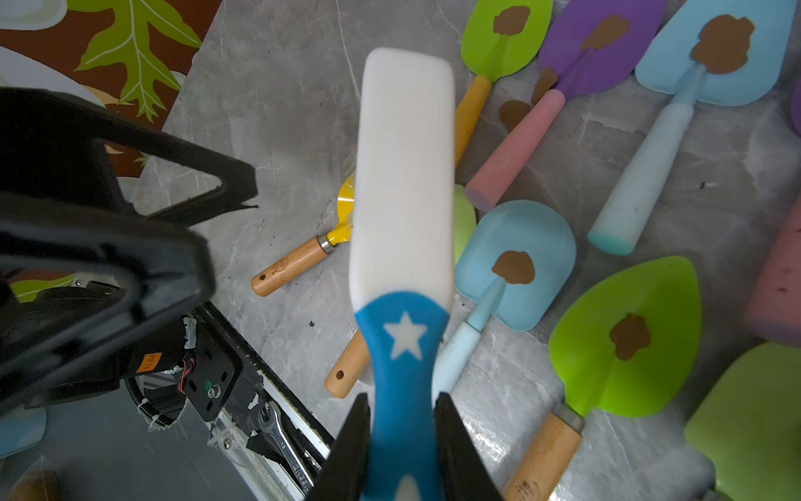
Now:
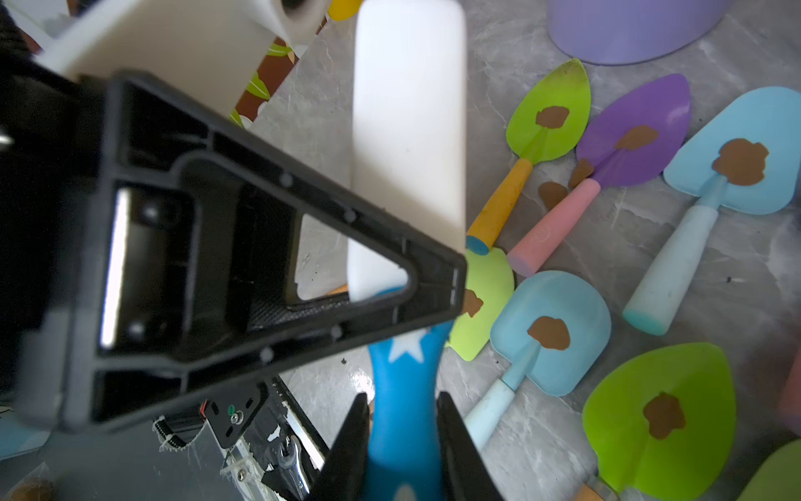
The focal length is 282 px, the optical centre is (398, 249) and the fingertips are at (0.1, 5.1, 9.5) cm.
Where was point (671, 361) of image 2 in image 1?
[638, 280]
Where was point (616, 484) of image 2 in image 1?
[582, 408]
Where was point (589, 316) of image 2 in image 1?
[553, 244]
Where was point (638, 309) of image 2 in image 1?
[604, 230]
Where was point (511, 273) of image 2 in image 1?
[472, 209]
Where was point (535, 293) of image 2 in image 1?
[497, 228]
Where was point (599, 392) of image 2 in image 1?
[565, 321]
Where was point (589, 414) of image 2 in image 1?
[555, 344]
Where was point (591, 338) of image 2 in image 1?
[556, 267]
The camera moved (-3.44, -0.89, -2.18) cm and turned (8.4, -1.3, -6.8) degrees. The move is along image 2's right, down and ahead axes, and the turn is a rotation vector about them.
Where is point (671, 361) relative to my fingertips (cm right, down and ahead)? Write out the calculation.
In image 1: (638, 280)
Lens distortion: small
With the camera's turn undone = (638, 280) rotated by (-8.4, 1.3, 6.8) degrees = (650, 354)
Shift in x = 650 - 671 = -21 px
Pixels from centre = 650 - 398 = 252 px
Depth = (focal length * move right - pixels from centre * move ahead) / shift = (282 * (-3.44) - 252 * (-2.18)) / (-21) = (-970.08 - (-549.36)) / (-21) = -420.72 / (-21) = 20.0 cm
Right of the camera ~ 19.5 cm
Down from the camera ~ 7.5 cm
From the fingertips = (right, down, depth) - fingertips = (19.5, 7.5, 20.0) - (0.1, 5.1, 9.5) = (19.4, 2.4, 10.5) cm
Would the fingertips close on that exact spot? no
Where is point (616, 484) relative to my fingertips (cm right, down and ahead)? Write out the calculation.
In image 1: (582, 408)
Lens distortion: small
With the camera's turn undone = (582, 408) rotated by (-8.4, 1.3, 6.8) degrees = (587, 496)
Shift in x = 587 - 616 = -29 px
Pixels from centre = 587 - 398 = 189 px
Depth = (focal length * move right - pixels from centre * move ahead) / shift = (282 * (-3.44) - 189 * (-2.18)) / (-29) = (-970.08 - (-412.02)) / (-29) = -558.06 / (-29) = 19.2 cm
Right of the camera ~ 15.0 cm
Down from the camera ~ 15.0 cm
From the fingertips = (right, down, depth) - fingertips = (15.0, 15.0, 19.2) - (0.1, 5.1, 9.5) = (14.9, 9.9, 9.7) cm
Would the fingertips close on that exact spot? no
